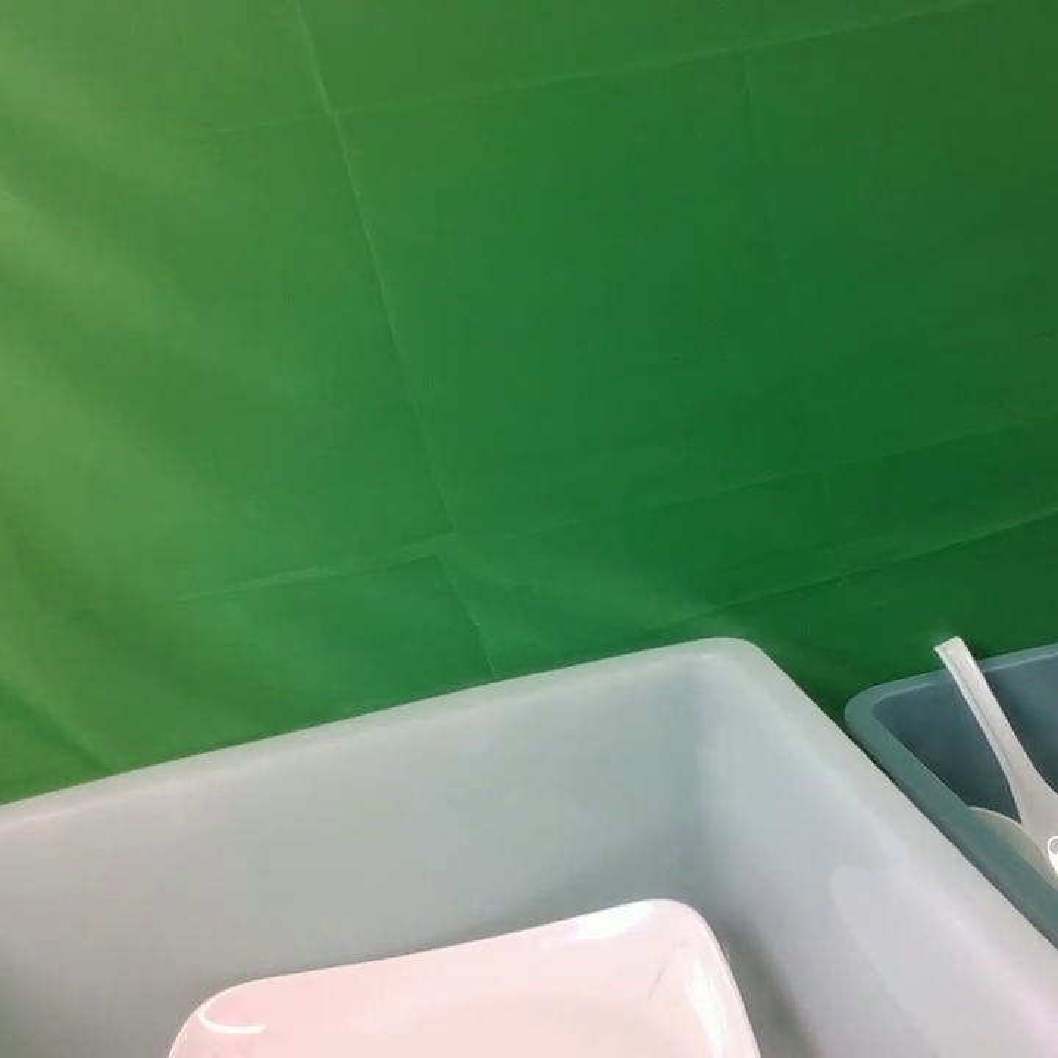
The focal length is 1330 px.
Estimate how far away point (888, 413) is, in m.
0.66
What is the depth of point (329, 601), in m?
0.61
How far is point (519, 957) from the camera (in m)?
0.61
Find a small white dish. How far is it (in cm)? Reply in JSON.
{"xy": [595, 986], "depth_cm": 58.6}
